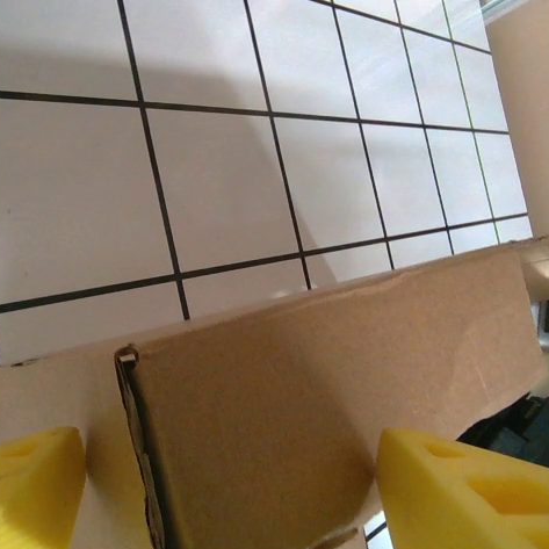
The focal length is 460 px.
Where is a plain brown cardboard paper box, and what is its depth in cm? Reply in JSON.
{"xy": [418, 312], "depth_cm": 11.3}
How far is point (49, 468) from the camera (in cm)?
7.7
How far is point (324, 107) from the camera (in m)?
0.353
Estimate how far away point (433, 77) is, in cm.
46.1
